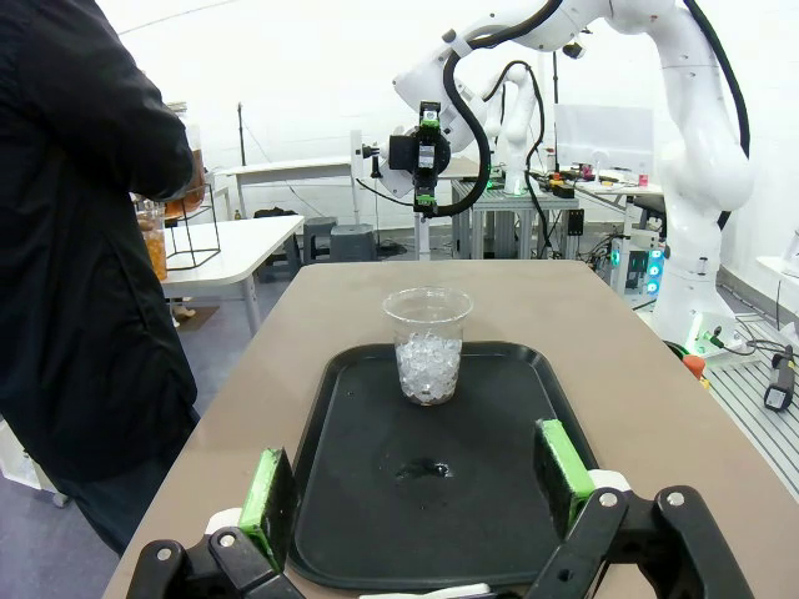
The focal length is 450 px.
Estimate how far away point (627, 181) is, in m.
2.379
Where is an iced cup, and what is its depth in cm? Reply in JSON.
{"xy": [426, 345], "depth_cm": 43.0}
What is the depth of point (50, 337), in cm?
36.6
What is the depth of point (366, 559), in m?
0.300
